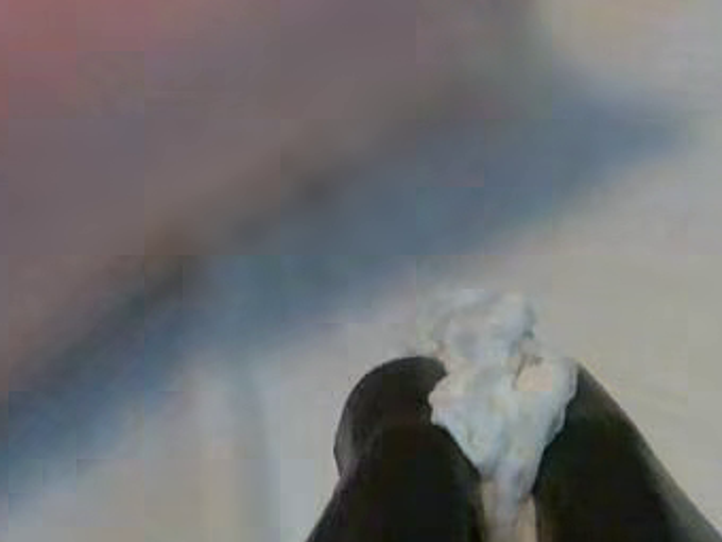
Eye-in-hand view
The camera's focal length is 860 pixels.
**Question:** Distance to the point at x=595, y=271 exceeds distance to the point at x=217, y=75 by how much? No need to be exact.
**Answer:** With the point at x=217, y=75 set to zero depth, the point at x=595, y=271 sits at 6cm.

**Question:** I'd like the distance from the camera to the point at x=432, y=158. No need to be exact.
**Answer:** The distance from the camera to the point at x=432, y=158 is 25cm.

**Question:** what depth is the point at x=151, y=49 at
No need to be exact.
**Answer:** The z-distance from the camera to the point at x=151, y=49 is 15cm.

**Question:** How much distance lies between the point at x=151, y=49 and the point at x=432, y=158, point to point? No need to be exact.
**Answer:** The point at x=151, y=49 and the point at x=432, y=158 are 11cm apart.

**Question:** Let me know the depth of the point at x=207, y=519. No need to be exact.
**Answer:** The camera is separated from the point at x=207, y=519 by 19cm.

